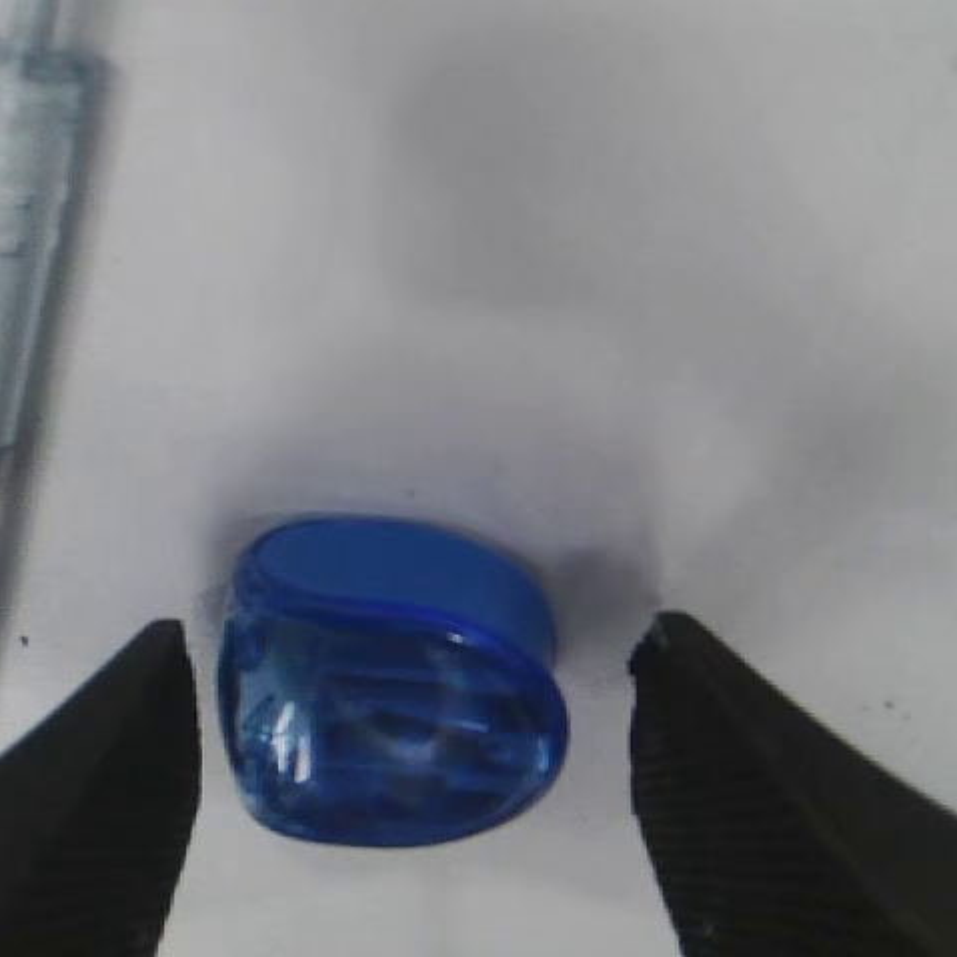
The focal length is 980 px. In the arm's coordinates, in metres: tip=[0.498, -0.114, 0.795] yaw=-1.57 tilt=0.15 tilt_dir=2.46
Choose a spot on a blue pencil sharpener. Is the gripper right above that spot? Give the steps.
Blue pencil sharpener: pixel (385, 687)
Spot straight below the gripper: (409, 644)
Gap right in the image ≈ -0.002 m
Gap up in the image ≈ 0.005 m, ignoring height (the point only appears below the landing spot because of the viewpoint)
Image right, in the arm's axes = (cos(yaw), sin(yaw)) = (cos(-1.57), sin(-1.57)) = (0.001, -1.000)
Image up, in the arm's axes = (-sin(yaw), cos(yaw)) = (1.000, 0.001)
Move = gap right × image right + gap up × image up = -0.002 × (0.001, -1.000) + 0.005 × (1.000, 0.001) = (0.005, 0.002) m
New position = tip + move = (0.498, -0.114) + (0.005, 0.002) = (0.503, -0.112) m
Length of the move = √(0.005² + 0.002²) = 0.005 m
Lined up (within 0.02 m)? 0.005 < 0.02, so yes
